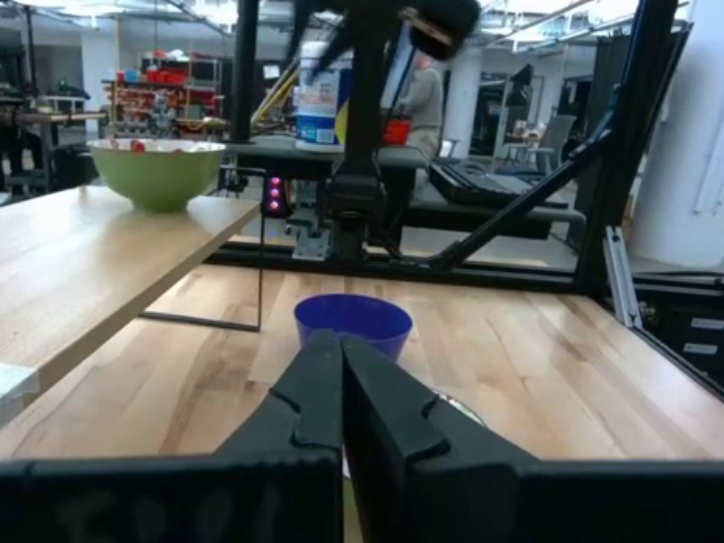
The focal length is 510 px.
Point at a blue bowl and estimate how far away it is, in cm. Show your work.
Position in the image: (362, 316)
Endpoints: (295, 313), (409, 333)
Apparent span = sqrt((409 - 295)^2 + (333 - 313)^2) = 116 px
Physical span ≈ 12.0 cm
Depth = focal length * physical span / apparent span = 510 * 12.0 / 116 = 52.8 cm
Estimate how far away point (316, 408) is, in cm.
7.1
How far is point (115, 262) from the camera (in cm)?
29.7
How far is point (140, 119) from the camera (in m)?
3.610
